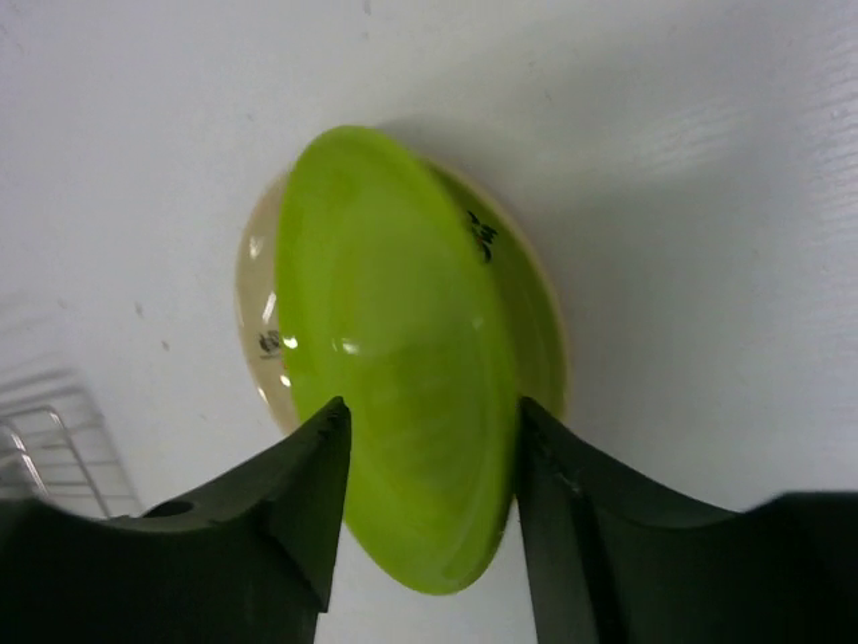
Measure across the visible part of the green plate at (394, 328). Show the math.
True size ≈ 14.9 cm
Opposite edges: (342, 128), (457, 589)
Size in the image = √((457 - 342)² + (589 - 128)²) = 475 px
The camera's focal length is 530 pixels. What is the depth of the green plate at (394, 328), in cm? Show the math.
Depth = focal length × true size / size in the image = 530 × 14.9 / 475 = 16.6 cm
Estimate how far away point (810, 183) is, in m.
0.132
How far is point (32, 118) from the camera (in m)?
0.298
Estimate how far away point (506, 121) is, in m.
0.165
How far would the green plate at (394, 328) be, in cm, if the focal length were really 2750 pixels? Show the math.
Depth = focal length × true size / size in the image = 2750 × 14.9 / 475 = 86.3 cm
